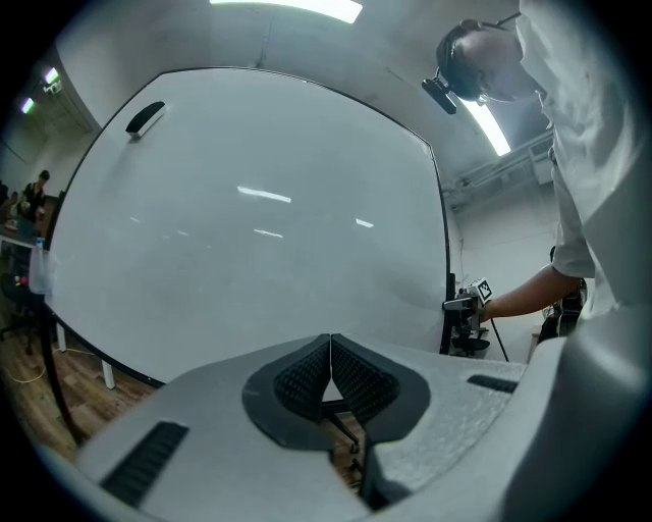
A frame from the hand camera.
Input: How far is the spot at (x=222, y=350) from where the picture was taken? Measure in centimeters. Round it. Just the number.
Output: 20
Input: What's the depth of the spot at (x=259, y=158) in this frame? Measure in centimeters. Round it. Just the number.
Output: 25
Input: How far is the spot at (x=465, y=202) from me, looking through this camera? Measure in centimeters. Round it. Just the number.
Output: 250
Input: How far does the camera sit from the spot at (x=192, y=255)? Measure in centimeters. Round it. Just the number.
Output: 20
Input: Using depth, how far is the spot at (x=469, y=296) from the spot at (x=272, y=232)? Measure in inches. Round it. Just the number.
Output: 23
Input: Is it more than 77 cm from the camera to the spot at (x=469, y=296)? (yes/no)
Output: no
